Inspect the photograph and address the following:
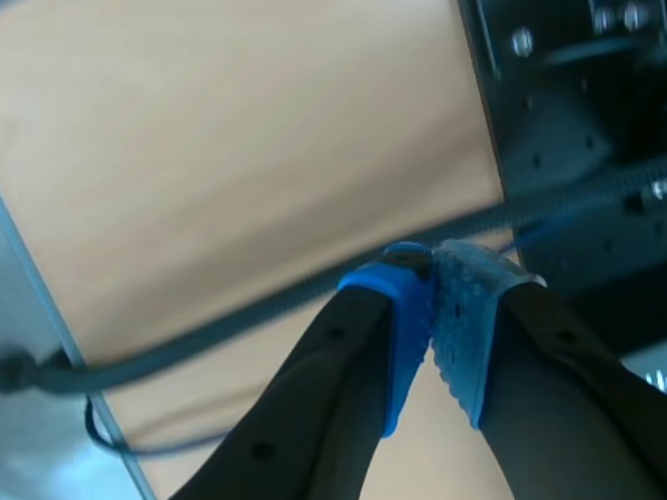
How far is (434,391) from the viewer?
0.361 m

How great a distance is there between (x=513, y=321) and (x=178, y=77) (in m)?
0.241

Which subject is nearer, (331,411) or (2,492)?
(331,411)

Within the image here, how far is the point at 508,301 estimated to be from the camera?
9.8 centimetres

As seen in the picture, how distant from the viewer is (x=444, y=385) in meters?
0.361

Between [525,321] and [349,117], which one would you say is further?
[349,117]

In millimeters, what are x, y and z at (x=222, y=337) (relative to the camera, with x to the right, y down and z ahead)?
(-54, 42, 303)

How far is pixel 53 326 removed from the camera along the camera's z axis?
0.323 m

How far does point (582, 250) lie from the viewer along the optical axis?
0.332m

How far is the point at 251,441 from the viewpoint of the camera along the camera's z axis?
0.232 ft

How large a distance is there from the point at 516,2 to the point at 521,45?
20 millimetres

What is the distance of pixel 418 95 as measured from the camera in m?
0.306

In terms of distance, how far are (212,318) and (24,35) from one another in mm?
159

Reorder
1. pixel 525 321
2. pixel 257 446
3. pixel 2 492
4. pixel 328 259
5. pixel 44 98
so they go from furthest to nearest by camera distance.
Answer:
pixel 2 492, pixel 328 259, pixel 44 98, pixel 525 321, pixel 257 446

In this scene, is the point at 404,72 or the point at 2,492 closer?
the point at 404,72

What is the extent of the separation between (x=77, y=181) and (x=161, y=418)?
13.7cm

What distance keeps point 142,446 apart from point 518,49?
0.291 m

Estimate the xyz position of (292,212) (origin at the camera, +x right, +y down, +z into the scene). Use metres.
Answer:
(-0.021, -0.019, 0.317)

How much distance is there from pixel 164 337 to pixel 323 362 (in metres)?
0.262

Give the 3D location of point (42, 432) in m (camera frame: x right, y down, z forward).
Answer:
(-0.526, 0.331, 1.147)

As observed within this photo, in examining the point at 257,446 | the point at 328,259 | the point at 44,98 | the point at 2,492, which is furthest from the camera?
the point at 2,492

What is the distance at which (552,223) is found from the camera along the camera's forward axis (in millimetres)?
325

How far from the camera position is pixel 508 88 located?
0.993ft
